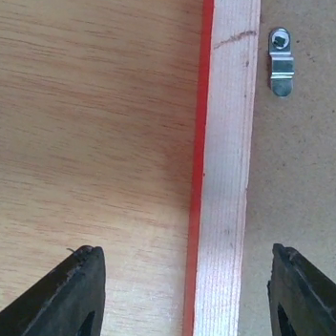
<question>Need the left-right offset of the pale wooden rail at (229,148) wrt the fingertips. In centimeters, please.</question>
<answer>right by 1.3 cm</answer>
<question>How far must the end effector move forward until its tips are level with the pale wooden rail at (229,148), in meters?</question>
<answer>approximately 0.037 m</answer>
